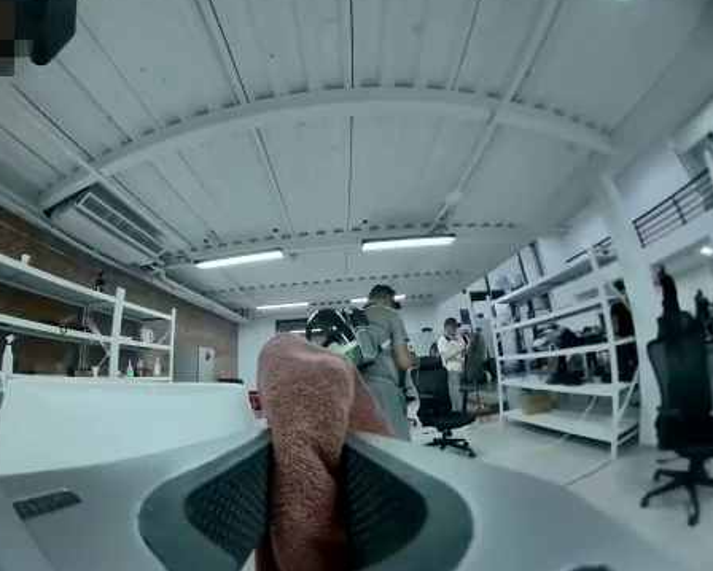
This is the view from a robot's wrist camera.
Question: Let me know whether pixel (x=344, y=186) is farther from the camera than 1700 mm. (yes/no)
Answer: Yes.

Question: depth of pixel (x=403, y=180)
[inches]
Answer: I'd estimate 99.7 in.

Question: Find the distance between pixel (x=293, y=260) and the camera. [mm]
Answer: I'd say 3977 mm.

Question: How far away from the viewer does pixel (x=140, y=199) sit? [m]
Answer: The depth is 1.961 m.

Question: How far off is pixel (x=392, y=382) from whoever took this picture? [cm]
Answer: I'd estimate 136.0 cm.

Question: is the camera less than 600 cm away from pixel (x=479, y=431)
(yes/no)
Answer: Yes.

